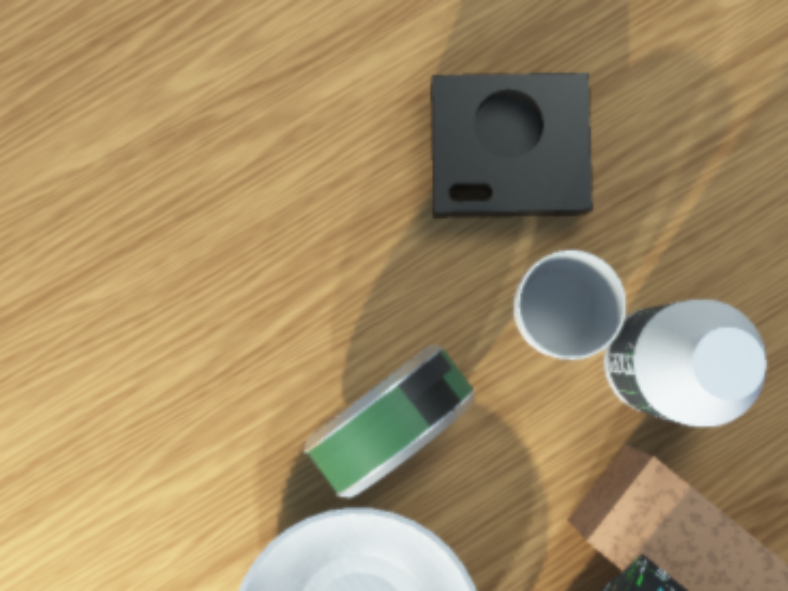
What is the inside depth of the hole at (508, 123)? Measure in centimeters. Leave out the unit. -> 1.7
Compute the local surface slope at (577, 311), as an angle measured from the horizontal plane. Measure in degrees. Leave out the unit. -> 0
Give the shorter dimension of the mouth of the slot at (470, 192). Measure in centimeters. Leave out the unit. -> 1.0
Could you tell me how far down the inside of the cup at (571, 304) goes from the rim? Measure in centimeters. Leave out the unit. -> 6.2
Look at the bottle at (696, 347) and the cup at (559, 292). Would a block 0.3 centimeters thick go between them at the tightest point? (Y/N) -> Y
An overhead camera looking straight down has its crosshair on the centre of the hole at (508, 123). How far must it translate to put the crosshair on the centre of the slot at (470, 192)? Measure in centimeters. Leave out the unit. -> 4.1
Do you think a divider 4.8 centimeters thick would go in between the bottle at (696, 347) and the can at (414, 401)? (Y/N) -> Y
